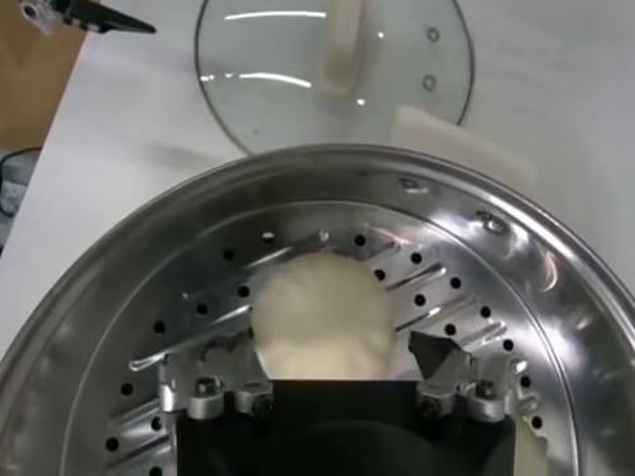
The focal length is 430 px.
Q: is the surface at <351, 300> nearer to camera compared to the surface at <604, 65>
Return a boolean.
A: True
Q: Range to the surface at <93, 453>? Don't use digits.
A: Two hundred sixteen millimetres.
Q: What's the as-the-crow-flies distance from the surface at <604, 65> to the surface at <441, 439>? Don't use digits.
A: Five hundred one millimetres.
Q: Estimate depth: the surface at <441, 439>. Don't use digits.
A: One hundred thirty-eight millimetres.
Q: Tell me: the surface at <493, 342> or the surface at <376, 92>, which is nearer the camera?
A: The surface at <493, 342>.
